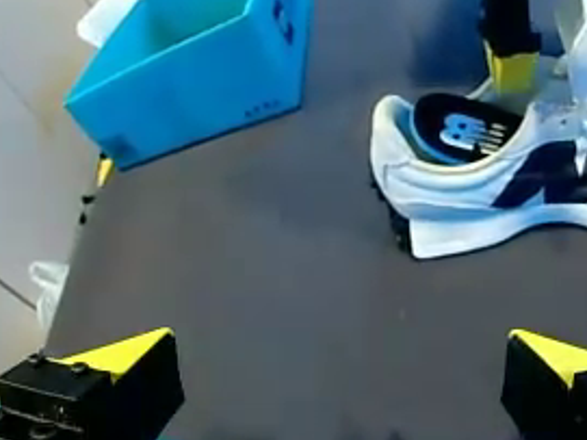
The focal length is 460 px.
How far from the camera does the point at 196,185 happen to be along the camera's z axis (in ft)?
1.80

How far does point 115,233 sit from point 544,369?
1.835 feet

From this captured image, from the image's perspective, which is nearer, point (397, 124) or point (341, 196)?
point (397, 124)

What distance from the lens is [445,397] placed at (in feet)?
0.92

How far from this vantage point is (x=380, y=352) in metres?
0.32

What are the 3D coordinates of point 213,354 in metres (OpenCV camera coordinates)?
(-0.071, 0.118, 0.387)

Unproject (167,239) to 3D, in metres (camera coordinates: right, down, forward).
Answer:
(-0.143, 0.024, 0.511)

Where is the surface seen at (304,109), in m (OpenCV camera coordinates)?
(0.012, -0.133, 0.544)

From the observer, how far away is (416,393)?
0.956 feet

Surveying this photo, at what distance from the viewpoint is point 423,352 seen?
1.006 ft

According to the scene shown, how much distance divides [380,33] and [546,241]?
394 mm

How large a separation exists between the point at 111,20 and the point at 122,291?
162.6 cm

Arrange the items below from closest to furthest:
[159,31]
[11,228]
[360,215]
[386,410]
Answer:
[386,410], [360,215], [159,31], [11,228]

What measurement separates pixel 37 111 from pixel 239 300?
76.74 inches

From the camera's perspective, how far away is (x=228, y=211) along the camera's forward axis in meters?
0.49

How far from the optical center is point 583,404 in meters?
0.07

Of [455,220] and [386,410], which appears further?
[455,220]

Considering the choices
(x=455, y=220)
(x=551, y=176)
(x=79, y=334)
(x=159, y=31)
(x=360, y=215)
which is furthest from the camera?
(x=159, y=31)

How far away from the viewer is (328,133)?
19.52 inches

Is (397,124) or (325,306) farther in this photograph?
(325,306)

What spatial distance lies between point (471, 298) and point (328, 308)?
114mm

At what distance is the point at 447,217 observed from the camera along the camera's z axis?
317 millimetres

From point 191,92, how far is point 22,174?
157.9 centimetres
